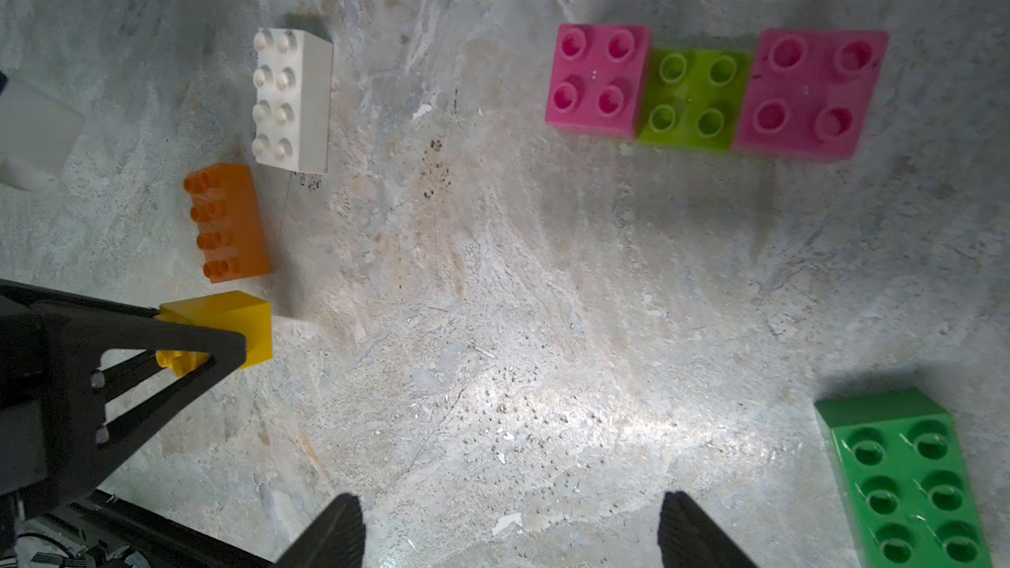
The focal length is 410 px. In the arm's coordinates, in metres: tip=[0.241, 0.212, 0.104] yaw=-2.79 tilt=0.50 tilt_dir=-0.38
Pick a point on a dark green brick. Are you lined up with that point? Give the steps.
Dark green brick: at (913, 504)
Spot straight below the gripper: (590, 372)
Error right in the image ≈ 0.110 m
Error up in the image ≈ -0.023 m
Image right, in the arm's axes = (cos(yaw), sin(yaw)) = (cos(-2.79), sin(-2.79)) = (-0.939, -0.344)
Image up, in the arm's axes = (-sin(yaw), cos(yaw)) = (0.344, -0.939)
Move = error right × image right + error up × image up = 0.110 × (-0.939, -0.344) + (-0.023) × (0.344, -0.939) = (-0.111, -0.016) m
Goal = tip + move = (0.241, 0.212) + (-0.111, -0.016) = (0.130, 0.196) m
Distance to move = √((-0.111)² + (-0.016)²) = 0.112 m
Lined up (within 0.02 m)? 0.112 ≥ 0.02, so no
